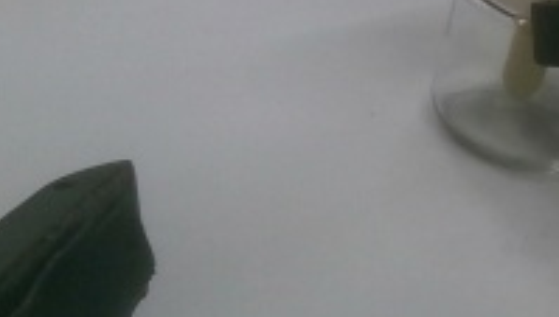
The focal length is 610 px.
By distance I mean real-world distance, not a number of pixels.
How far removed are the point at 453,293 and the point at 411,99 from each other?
12.0 cm

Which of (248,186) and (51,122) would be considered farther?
(51,122)

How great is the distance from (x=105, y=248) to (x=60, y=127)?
186 mm

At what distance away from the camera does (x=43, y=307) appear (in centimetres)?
7.0

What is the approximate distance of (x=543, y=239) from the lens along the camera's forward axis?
22.2 cm

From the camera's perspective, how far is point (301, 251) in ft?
0.689

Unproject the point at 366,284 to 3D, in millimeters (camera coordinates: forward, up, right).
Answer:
(200, -42, 29)

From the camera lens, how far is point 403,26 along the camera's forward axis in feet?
1.181

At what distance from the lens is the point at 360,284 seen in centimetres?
20.0

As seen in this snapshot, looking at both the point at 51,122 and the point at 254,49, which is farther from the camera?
the point at 254,49

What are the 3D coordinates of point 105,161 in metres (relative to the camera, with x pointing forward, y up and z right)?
(0.240, -0.001, -0.065)

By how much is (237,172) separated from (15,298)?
17.4 centimetres

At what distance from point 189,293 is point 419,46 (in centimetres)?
21.0

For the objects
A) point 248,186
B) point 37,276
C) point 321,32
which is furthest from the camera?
point 321,32

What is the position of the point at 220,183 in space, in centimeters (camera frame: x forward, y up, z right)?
(23.4, -0.9, -2.1)

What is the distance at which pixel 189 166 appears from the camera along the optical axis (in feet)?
0.791

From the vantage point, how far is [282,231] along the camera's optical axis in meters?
0.217

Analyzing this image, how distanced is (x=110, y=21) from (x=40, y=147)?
0.109m

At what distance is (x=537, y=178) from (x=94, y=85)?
0.651 ft

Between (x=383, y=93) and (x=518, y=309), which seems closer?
(x=518, y=309)

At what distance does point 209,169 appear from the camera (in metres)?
0.241

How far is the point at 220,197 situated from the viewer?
228 mm

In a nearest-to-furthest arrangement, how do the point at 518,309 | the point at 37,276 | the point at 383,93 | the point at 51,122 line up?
the point at 37,276
the point at 518,309
the point at 51,122
the point at 383,93
